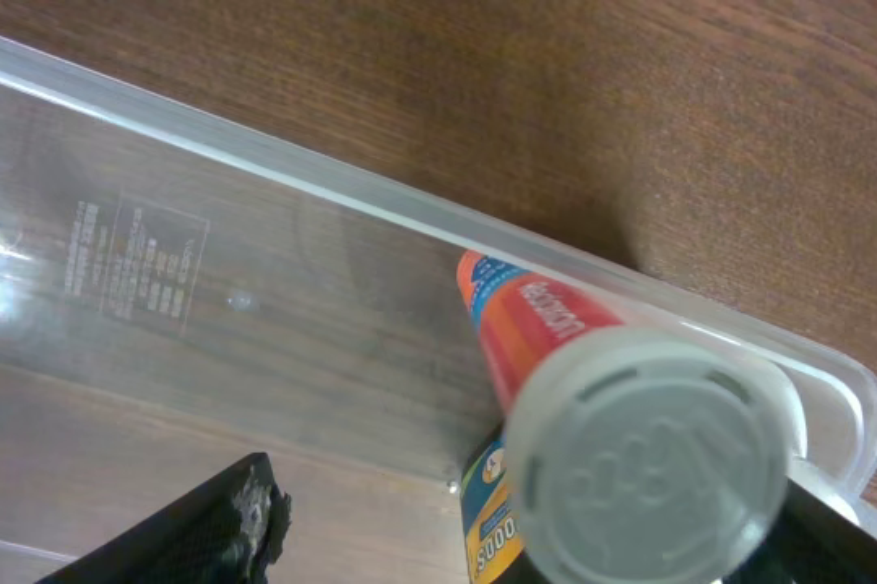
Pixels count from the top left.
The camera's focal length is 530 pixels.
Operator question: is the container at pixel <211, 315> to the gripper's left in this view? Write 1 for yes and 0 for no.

1

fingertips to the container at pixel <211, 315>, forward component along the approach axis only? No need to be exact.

0.10 m

